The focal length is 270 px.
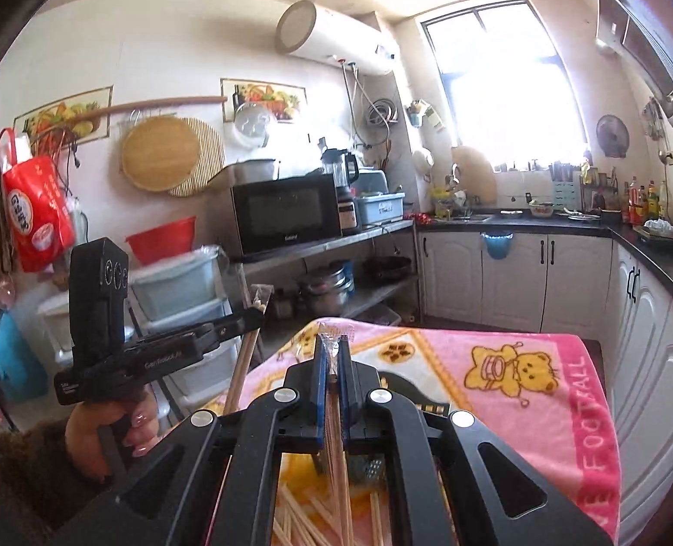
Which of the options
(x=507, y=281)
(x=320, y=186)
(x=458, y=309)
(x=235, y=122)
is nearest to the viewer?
(x=320, y=186)

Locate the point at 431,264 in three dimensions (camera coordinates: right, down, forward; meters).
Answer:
(0.618, -0.058, 1.651)

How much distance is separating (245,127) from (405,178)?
3.933ft

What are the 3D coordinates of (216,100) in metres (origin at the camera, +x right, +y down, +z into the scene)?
(-0.605, -0.883, 1.040)

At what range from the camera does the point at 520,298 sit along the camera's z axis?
1.262 metres

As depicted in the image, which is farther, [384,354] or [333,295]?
[333,295]

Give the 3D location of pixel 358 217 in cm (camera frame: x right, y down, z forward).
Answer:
(11.2, -27.9, 132.1)

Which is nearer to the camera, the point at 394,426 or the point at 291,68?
the point at 394,426

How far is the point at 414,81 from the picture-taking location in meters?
1.776

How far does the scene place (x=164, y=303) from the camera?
0.720m

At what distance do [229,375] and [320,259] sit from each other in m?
0.901

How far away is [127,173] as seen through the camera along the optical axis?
79.0cm

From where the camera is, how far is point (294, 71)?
134.3 cm

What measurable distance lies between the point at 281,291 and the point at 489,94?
2.142 metres

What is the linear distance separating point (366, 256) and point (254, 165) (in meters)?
1.165

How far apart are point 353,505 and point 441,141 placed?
2244mm

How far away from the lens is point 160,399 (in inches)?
29.82

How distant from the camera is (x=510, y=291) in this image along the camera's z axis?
1.301 metres

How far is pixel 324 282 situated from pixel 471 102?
1.897m

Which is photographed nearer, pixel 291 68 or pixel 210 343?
pixel 210 343

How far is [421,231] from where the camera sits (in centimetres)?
163.1

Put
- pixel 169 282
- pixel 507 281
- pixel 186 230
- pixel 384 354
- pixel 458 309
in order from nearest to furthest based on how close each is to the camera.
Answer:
pixel 384 354 → pixel 169 282 → pixel 186 230 → pixel 507 281 → pixel 458 309

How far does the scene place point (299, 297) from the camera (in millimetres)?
1315
